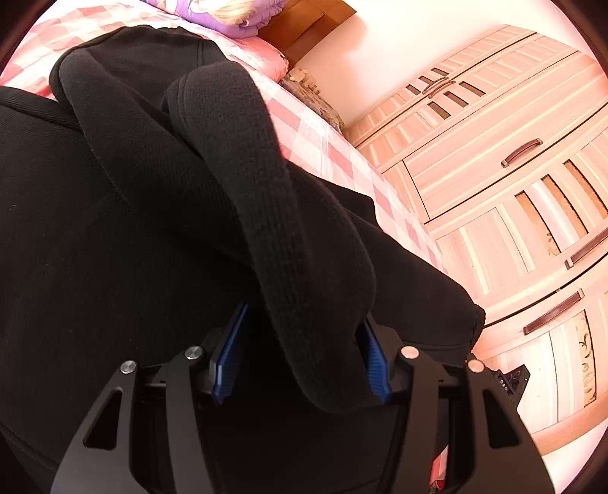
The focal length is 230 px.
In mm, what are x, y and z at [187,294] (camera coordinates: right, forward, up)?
(-56, 103, -21)

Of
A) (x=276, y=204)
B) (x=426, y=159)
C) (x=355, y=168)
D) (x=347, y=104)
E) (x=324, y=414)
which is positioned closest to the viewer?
(x=276, y=204)

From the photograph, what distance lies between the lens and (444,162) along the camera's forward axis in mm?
738

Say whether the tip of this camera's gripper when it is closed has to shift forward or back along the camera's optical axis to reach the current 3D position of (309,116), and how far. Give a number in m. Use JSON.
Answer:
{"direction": "forward", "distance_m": 0.215}

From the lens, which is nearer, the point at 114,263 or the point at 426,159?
the point at 114,263

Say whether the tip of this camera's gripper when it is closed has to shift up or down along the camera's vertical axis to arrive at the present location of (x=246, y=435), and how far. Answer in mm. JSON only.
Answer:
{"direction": "down", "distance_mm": 58}

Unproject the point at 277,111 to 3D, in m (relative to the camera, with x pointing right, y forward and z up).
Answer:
(-0.034, 0.273, 0.186)

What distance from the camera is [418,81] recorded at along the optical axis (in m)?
1.081

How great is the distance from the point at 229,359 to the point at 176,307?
0.134 feet

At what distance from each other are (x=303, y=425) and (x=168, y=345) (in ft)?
0.286

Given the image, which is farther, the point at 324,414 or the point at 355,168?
the point at 355,168

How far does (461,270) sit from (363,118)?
1.304 m

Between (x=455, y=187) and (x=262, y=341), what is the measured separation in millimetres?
821

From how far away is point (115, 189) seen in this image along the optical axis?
0.093 m

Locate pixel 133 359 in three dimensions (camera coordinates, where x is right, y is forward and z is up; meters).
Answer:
(-0.071, 0.072, -0.046)

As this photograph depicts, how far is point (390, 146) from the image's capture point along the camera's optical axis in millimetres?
1060

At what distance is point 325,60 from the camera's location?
118.5cm

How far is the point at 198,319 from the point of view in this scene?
10.2 centimetres

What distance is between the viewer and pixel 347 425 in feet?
0.413

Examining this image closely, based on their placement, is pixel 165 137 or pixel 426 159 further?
pixel 426 159

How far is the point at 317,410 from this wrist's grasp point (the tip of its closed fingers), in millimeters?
64

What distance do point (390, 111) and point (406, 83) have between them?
0.341 meters

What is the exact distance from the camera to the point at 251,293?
12.6 centimetres

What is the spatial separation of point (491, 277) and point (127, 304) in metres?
0.699

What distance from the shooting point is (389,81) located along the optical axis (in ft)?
4.059

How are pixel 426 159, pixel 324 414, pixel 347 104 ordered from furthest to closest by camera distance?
pixel 347 104, pixel 426 159, pixel 324 414

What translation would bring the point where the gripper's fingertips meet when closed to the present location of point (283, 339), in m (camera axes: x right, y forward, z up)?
(-0.006, -0.052, 0.004)
